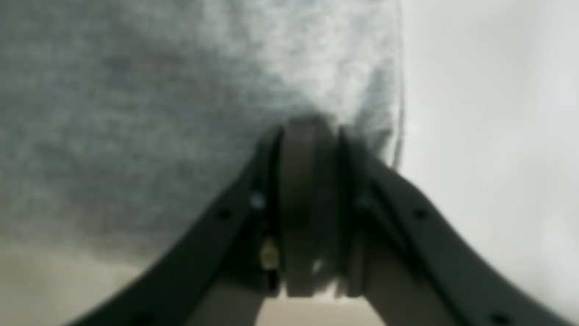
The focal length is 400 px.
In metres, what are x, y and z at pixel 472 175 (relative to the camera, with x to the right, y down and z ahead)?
(0.057, 0.004, 0.119)

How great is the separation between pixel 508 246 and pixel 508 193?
16 mm

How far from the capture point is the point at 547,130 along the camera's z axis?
4.53 inches

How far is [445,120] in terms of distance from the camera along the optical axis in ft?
0.405

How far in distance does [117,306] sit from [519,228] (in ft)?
0.353

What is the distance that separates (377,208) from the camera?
0.086 metres

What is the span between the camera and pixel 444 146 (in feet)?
0.403

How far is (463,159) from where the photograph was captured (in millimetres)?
121

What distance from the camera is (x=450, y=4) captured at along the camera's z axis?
0.417ft

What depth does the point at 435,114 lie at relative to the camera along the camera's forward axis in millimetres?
125

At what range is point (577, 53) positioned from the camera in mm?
115

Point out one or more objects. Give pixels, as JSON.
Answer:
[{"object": "cloth", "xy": [111, 57]}]

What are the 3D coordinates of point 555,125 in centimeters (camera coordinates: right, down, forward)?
(8.0, -1.1, 11.4)
